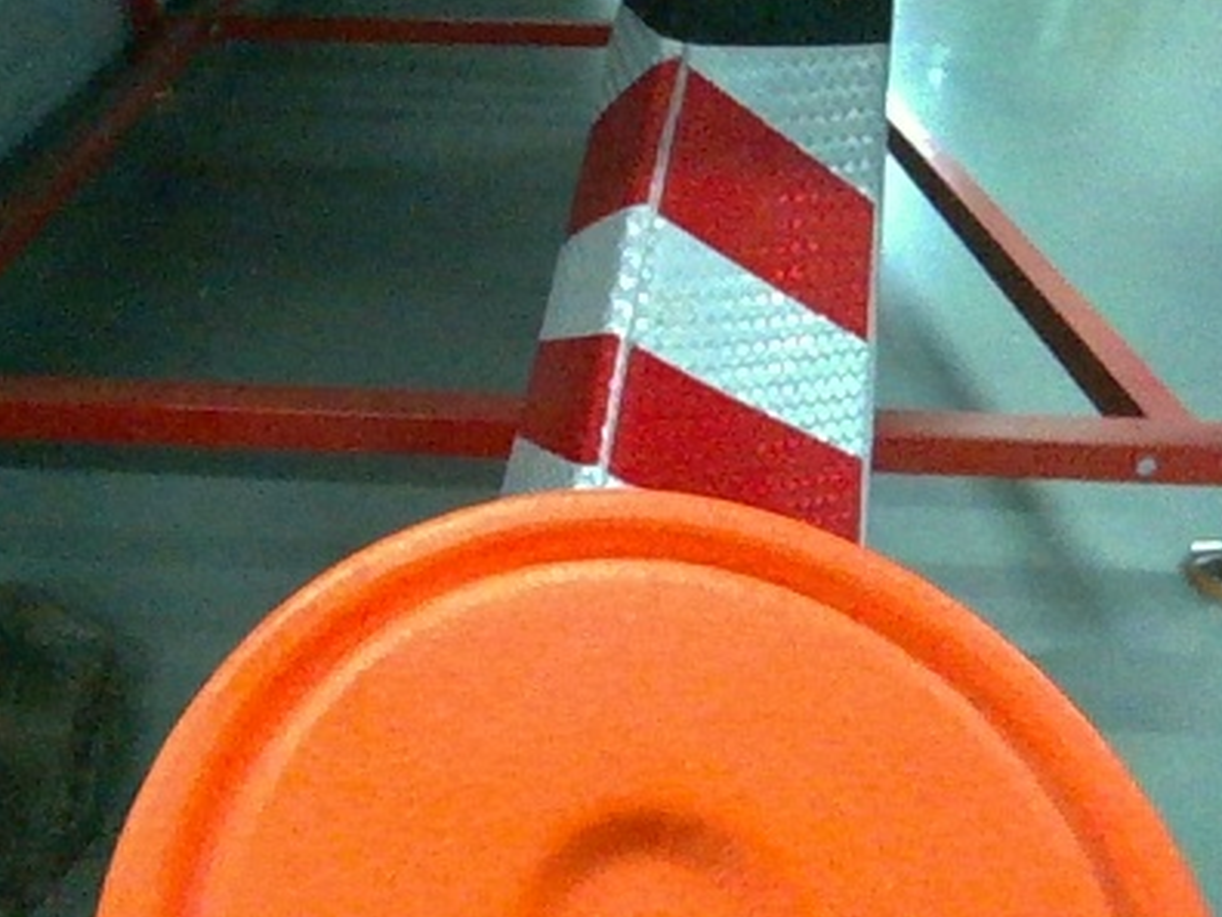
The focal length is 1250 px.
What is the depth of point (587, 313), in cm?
61.2
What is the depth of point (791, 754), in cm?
6.5
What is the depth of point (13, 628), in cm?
86.9
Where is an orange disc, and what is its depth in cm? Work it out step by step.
Location: (674, 875)
Endpoints: (124, 829), (1164, 829)
Size in pixels = 1164 - 124 = 1040 px
Physical size: about 5.4 cm
Depth = focal length * physical size / size in pixels = 1250 * 5.4 / 1040 = 6.5 cm
